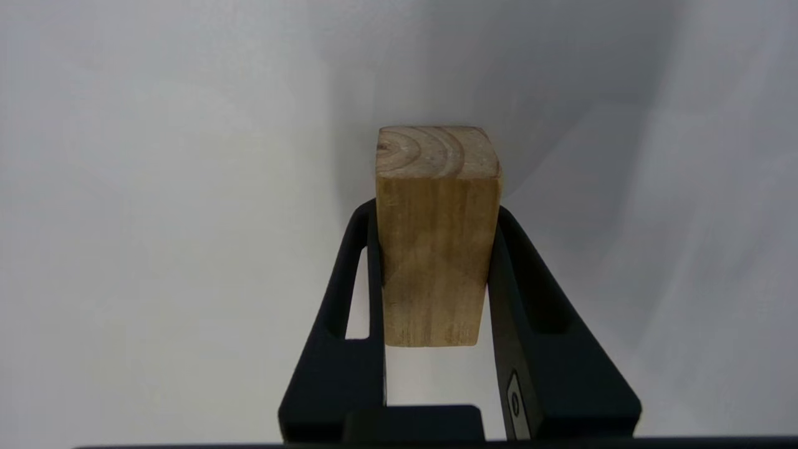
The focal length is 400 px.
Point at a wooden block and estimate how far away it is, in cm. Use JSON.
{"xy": [437, 237], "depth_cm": 10.1}
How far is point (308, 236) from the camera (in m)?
0.141
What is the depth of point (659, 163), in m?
0.112
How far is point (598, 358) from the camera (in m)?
0.072
